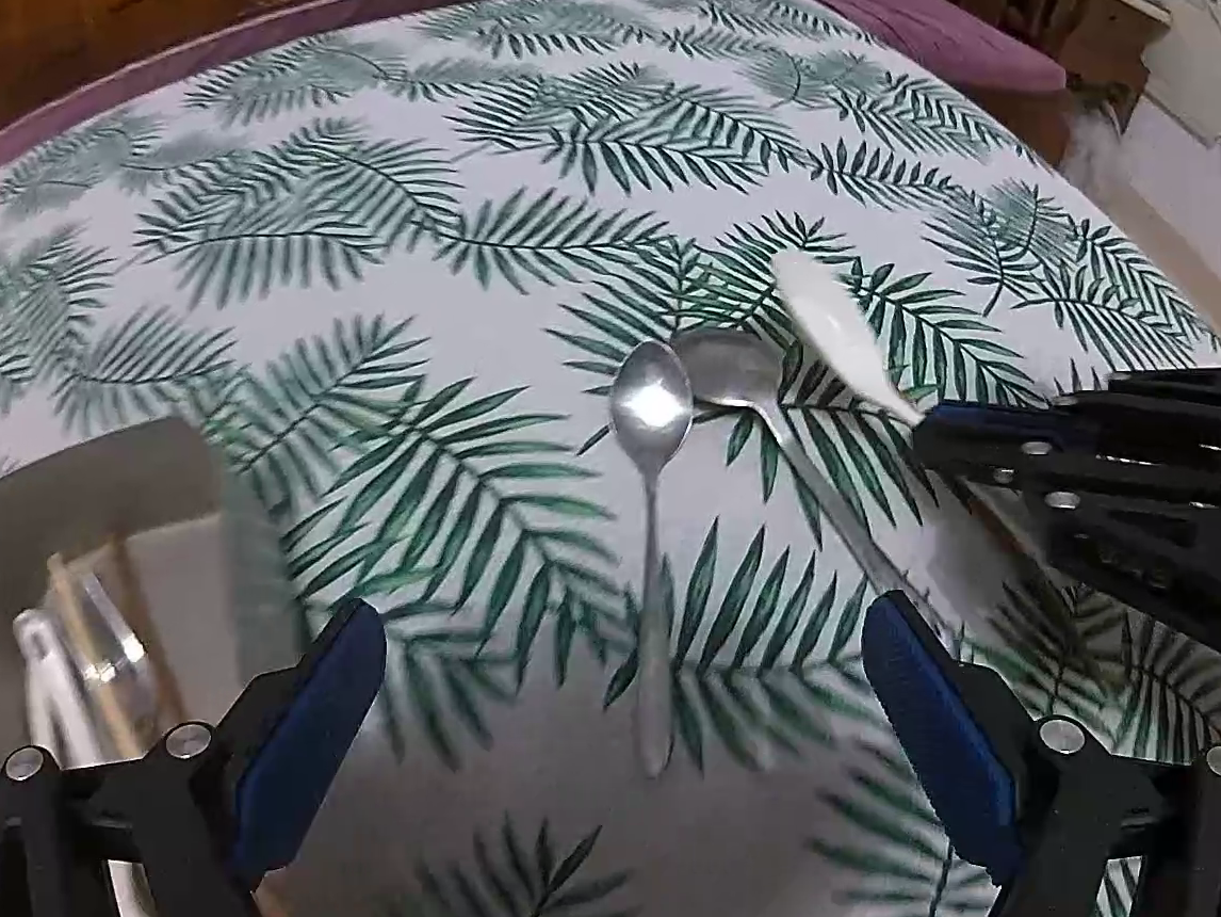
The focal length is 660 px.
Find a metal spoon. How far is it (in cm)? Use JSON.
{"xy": [653, 395], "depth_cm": 23.2}
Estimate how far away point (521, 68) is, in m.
0.418
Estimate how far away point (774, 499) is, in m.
0.222
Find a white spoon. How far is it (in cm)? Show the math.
Pixel: (825, 312)
Edges: (787, 251), (888, 414)
Apparent size = sqrt((888 - 787)**2 + (414 - 251)**2) = 192 px
Physical size ~ 6.8 cm
Depth = focal length * physical size / apparent size = 660 * 6.8 / 192 = 23.4 cm
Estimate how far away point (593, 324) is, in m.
0.266
